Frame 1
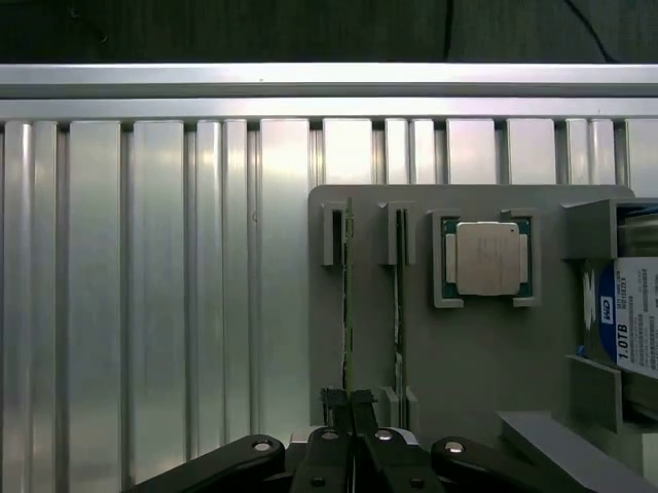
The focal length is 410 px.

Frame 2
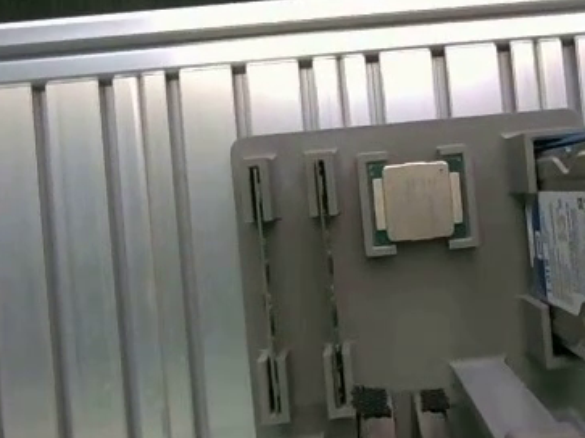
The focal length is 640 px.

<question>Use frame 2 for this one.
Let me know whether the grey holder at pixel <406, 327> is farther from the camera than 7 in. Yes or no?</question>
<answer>Yes</answer>
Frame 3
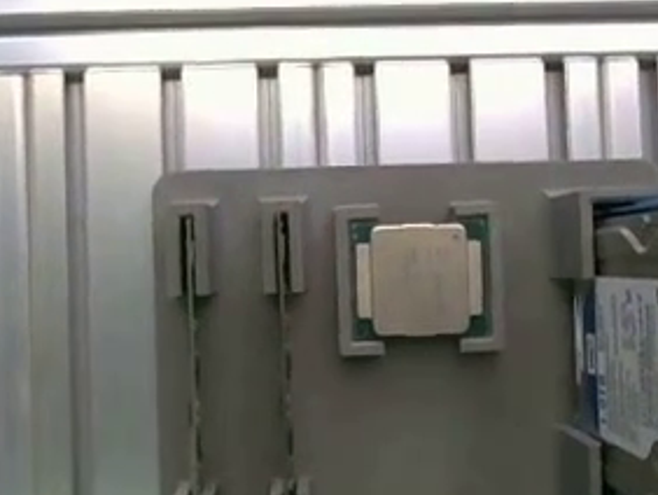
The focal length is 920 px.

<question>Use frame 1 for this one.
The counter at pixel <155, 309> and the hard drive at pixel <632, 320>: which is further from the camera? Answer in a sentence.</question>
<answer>As for the counter at pixel <155, 309> and the hard drive at pixel <632, 320>, the farther away is the counter.</answer>
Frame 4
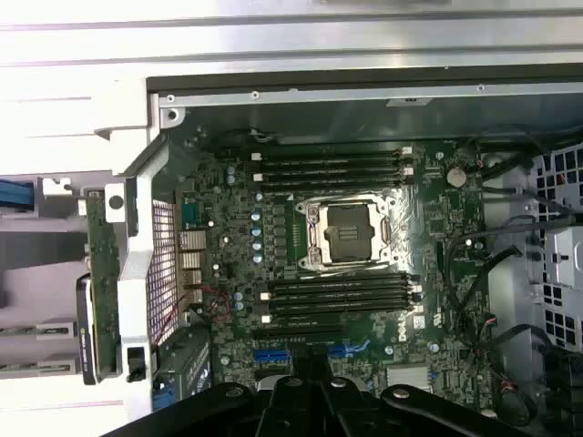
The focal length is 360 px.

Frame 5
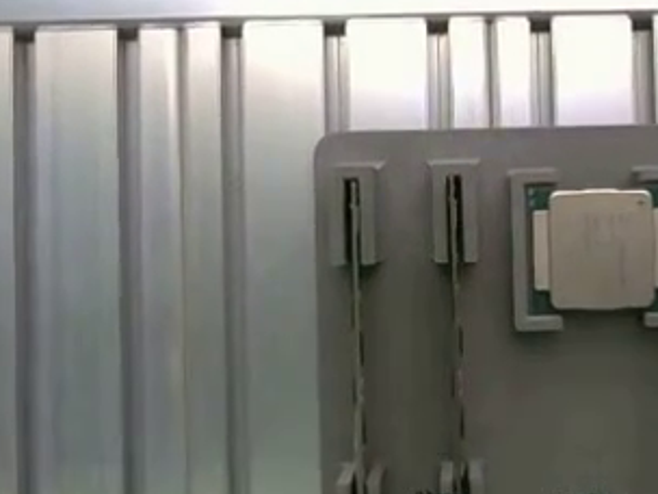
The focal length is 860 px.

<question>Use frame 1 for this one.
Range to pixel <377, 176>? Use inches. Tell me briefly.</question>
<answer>The distance between the lens and pixel <377, 176> is 10.2 in.</answer>
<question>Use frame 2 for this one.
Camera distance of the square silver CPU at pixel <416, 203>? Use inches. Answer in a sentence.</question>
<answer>The range from the camera to the square silver CPU at pixel <416, 203> is 13.8 in.</answer>
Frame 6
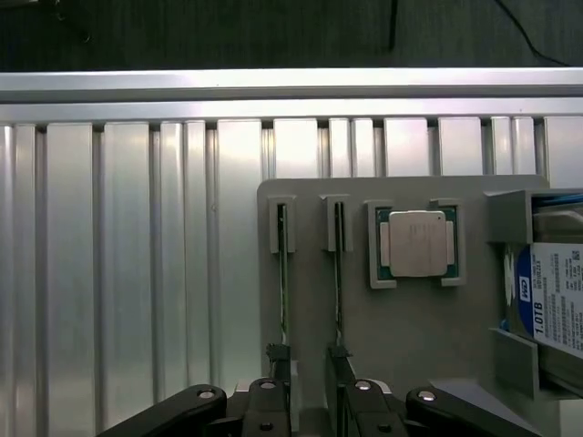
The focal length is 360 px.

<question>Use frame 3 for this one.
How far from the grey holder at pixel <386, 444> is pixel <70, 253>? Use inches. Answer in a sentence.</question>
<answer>The straight-line distance between pixel <70, 253> and the grey holder at pixel <386, 444> is 5.9 in.</answer>
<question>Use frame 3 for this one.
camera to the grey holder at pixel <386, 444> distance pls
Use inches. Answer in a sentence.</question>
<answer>The grey holder at pixel <386, 444> appears at a camera distance of 14.5 in.</answer>
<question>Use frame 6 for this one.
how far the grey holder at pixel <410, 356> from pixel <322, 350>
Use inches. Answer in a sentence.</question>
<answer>The straight-line distance between the grey holder at pixel <410, 356> and pixel <322, 350> is 2.4 in.</answer>
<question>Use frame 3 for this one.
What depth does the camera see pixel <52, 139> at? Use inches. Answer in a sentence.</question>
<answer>Seen from the camera, pixel <52, 139> lies at a depth of 14.9 in.</answer>
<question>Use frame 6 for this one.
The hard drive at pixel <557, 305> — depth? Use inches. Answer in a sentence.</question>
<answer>The z-distance from the camera to the hard drive at pixel <557, 305> is 7.7 in.</answer>
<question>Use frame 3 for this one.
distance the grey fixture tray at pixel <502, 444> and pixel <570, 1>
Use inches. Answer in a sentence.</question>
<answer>The vector from the grey fixture tray at pixel <502, 444> to pixel <570, 1> has a length of 7.3 in.</answer>
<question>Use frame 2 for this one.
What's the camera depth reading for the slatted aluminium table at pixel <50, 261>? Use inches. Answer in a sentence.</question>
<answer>The distance between the camera and the slatted aluminium table at pixel <50, 261> comes out to 15.6 in.</answer>
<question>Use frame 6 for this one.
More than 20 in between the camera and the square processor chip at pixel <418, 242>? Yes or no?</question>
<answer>No</answer>
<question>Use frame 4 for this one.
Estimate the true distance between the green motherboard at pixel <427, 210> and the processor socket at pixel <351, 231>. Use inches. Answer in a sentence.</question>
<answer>The green motherboard at pixel <427, 210> and the processor socket at pixel <351, 231> sit about 3.2 in from each other.</answer>
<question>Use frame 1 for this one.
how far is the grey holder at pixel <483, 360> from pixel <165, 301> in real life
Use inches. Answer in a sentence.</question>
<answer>The estimated distance from the grey holder at pixel <483, 360> to pixel <165, 301> is 7.8 in.</answer>
